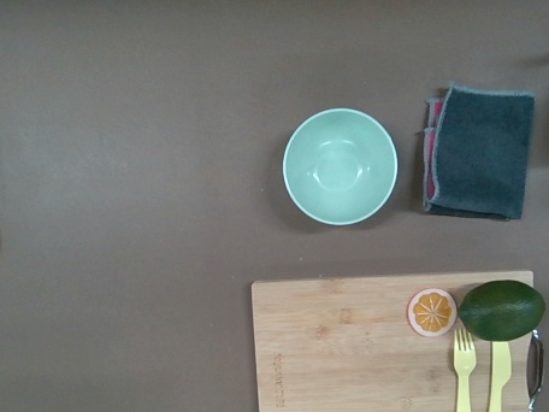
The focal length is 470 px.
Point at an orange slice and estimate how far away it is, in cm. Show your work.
Pixel: (432, 305)
Edge pixels: (409, 317), (455, 308)
Apparent span = √((455 − 409)² + (317 − 308)²) = 47 px
Physical span ≈ 5.5 cm
Distance = focal length × physical span ÷ apparent span = 470 × 5.5 ÷ 47 = 55.0 cm
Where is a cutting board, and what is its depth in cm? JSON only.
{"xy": [350, 380], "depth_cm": 56.8}
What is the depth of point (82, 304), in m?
0.58
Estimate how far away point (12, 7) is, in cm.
53.4
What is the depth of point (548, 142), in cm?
53.5
